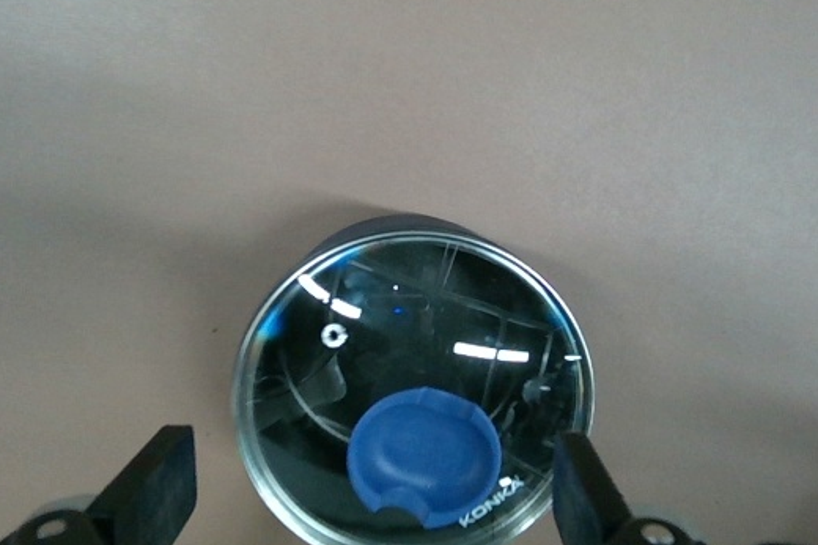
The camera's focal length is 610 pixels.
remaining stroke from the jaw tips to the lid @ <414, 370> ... 15.2 cm
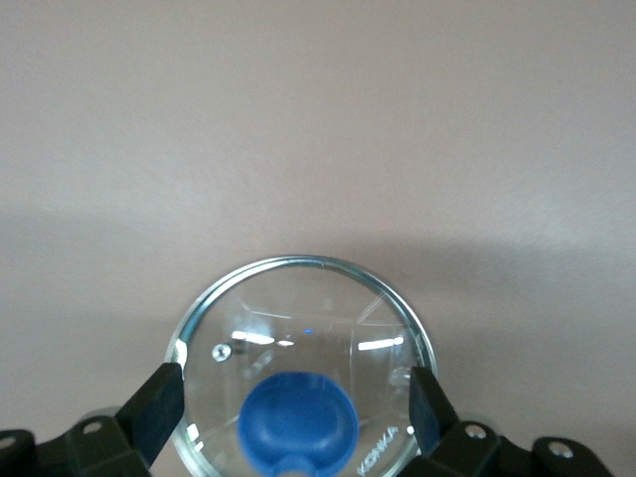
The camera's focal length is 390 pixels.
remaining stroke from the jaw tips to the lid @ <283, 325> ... 8.4 cm
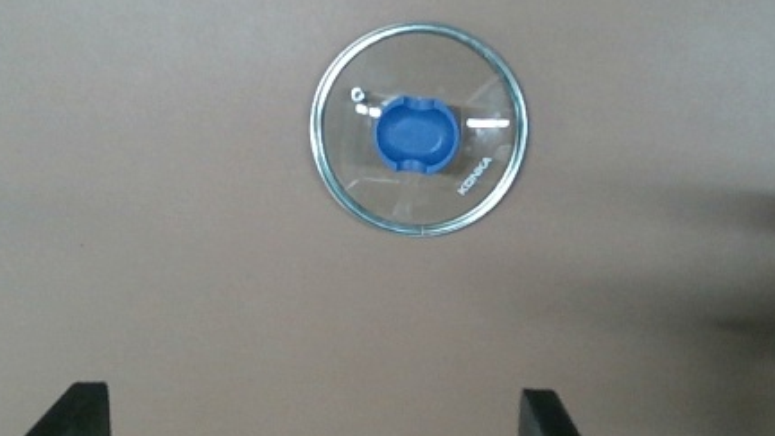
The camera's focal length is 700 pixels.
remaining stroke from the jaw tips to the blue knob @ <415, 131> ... 35.1 cm
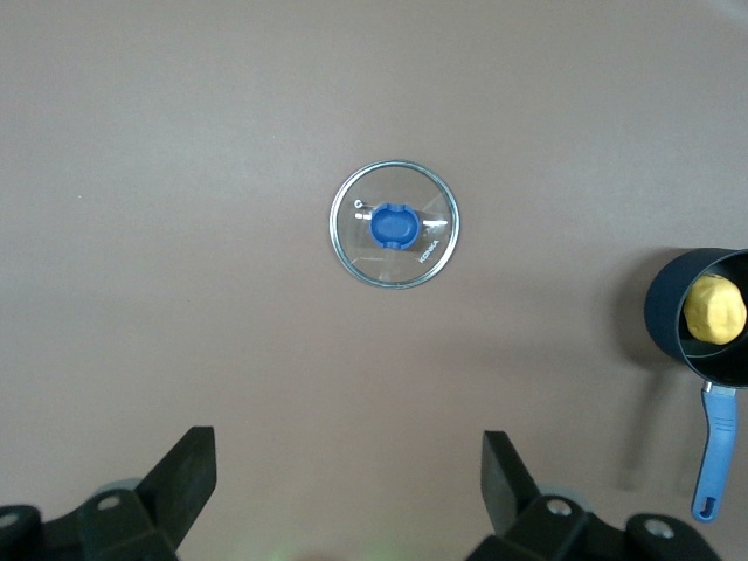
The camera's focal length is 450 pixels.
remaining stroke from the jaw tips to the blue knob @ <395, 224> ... 40.5 cm
